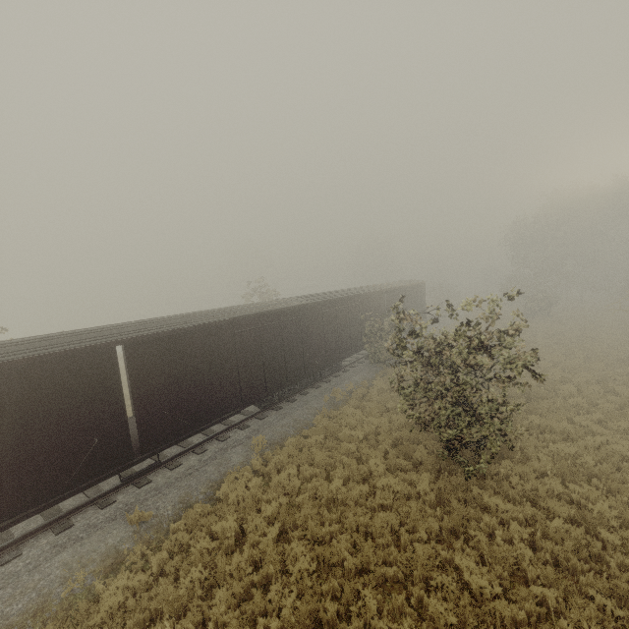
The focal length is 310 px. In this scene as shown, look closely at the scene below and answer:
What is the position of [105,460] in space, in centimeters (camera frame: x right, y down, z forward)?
(-565, 395, 851)

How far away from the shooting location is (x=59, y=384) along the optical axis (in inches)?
304

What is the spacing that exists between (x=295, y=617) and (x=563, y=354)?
73.2 feet

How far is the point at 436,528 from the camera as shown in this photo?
754 cm

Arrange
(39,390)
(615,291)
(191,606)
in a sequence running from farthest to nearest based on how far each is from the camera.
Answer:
(615,291)
(39,390)
(191,606)

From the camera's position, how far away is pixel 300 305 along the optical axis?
49.5ft

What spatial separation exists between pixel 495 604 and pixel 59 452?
10.0 metres

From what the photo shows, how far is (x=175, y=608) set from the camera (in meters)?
6.50

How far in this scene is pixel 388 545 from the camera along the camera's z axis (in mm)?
7688

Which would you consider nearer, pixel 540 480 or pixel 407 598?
pixel 407 598

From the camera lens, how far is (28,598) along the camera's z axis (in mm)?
6699

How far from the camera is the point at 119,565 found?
24.9ft

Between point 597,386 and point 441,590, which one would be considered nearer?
point 441,590

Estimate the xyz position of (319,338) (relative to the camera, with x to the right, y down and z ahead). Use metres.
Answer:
(0.28, 1.26, 16.47)

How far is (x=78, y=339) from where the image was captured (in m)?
8.41

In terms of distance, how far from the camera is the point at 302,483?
34.1 ft

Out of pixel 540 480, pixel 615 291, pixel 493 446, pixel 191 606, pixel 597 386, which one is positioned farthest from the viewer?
pixel 615 291

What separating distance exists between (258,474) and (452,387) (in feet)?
23.4

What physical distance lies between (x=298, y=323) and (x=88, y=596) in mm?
10805

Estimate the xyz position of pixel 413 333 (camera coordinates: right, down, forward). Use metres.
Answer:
(3.18, 0.62, 10.12)

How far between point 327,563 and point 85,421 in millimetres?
6933

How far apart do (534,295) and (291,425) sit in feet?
105

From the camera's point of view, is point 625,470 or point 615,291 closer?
point 625,470
